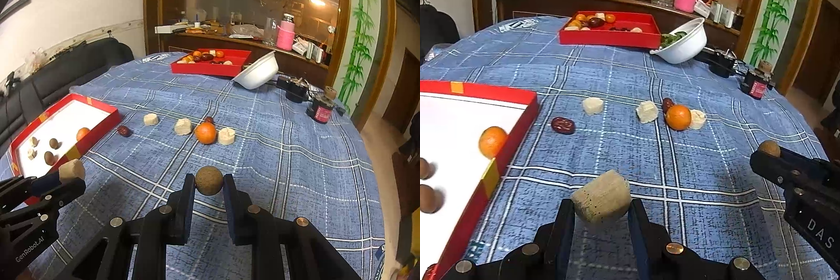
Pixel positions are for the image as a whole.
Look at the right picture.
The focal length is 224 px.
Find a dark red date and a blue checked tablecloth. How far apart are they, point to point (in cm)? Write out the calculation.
Dark red date: at (563, 125), depth ~ 24.7 cm
Blue checked tablecloth: at (687, 175), depth ~ 22.6 cm
Difference across the image ~ 14.5 cm
Depth difference = 24.7 - 22.6 = 2.1 cm
Total distance = sqrt(difference across the image**2 + depth difference**2) = sqrt(14.5**2 + 2.1**2) = 14.7 cm
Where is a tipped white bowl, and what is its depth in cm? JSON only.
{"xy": [685, 48], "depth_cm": 38.9}
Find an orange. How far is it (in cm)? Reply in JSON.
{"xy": [492, 141], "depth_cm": 19.6}
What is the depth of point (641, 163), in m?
0.233
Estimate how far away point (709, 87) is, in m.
0.386
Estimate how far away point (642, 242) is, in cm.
8.1
